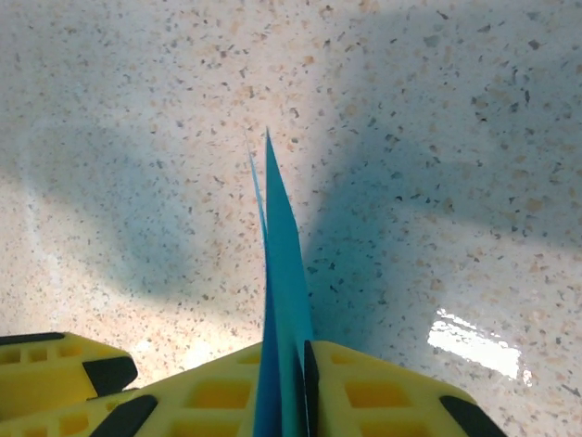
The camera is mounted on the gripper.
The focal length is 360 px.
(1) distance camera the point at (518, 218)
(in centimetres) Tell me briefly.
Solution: Seen from the camera, the point at (518, 218) lies at a depth of 11.2 centimetres.
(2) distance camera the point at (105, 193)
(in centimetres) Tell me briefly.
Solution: Seen from the camera, the point at (105, 193) lies at a depth of 21.9 centimetres.
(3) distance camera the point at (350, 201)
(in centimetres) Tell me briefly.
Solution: Seen from the camera, the point at (350, 201) lies at a depth of 13.9 centimetres.
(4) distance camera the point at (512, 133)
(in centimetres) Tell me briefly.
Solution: Seen from the camera, the point at (512, 133) lies at a depth of 10.7 centimetres.
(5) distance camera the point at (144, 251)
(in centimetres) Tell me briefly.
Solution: Seen from the camera, the point at (144, 251) lies at a depth of 21.4 centimetres.
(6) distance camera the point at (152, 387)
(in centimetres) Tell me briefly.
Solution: Seen from the camera, the point at (152, 387) lies at a depth of 6.5 centimetres.
